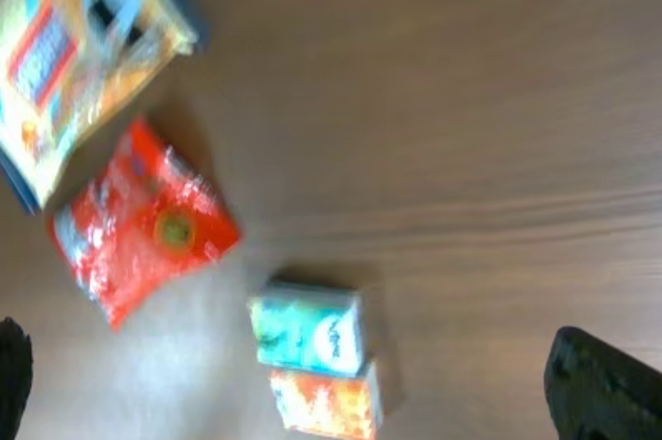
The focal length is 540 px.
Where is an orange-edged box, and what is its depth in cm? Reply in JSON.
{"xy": [330, 405], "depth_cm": 37.6}
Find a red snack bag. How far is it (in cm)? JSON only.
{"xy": [145, 228], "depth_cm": 39.5}
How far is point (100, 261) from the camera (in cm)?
42.5
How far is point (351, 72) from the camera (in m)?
0.327
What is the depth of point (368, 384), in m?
0.367
